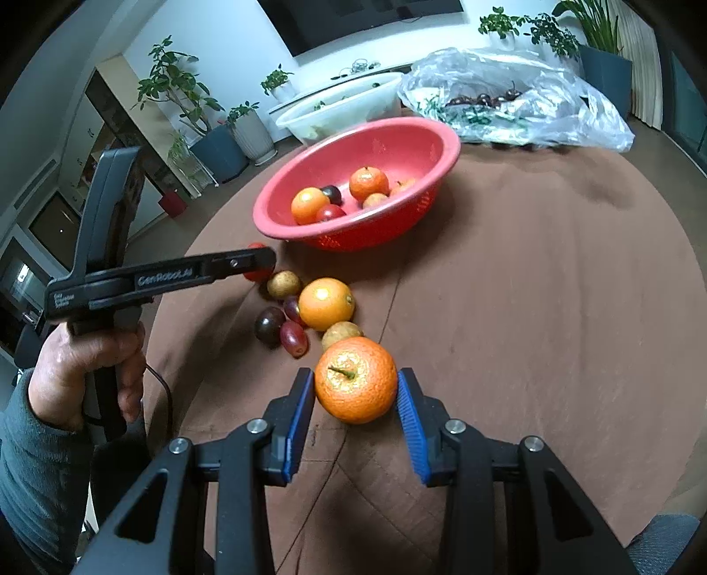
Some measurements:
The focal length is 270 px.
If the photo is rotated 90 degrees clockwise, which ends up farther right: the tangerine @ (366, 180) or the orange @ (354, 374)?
the tangerine
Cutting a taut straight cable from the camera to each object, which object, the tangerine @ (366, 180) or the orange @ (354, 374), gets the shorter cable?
the orange
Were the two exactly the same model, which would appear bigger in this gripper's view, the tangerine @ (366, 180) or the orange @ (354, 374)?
the orange
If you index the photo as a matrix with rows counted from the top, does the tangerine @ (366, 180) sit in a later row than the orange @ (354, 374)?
no
